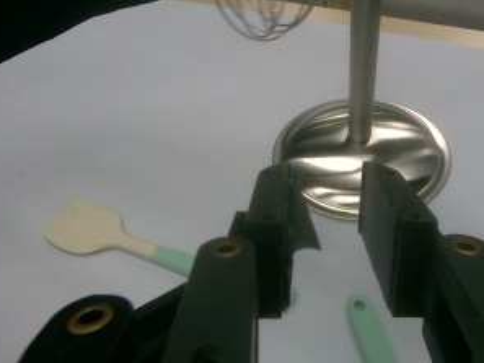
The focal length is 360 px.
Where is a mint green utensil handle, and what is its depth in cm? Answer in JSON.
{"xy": [365, 324], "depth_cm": 20.3}
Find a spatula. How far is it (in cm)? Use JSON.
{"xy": [85, 228], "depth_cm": 27.7}
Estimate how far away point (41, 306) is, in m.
0.236
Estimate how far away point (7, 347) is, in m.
0.220
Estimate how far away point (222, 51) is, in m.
0.457
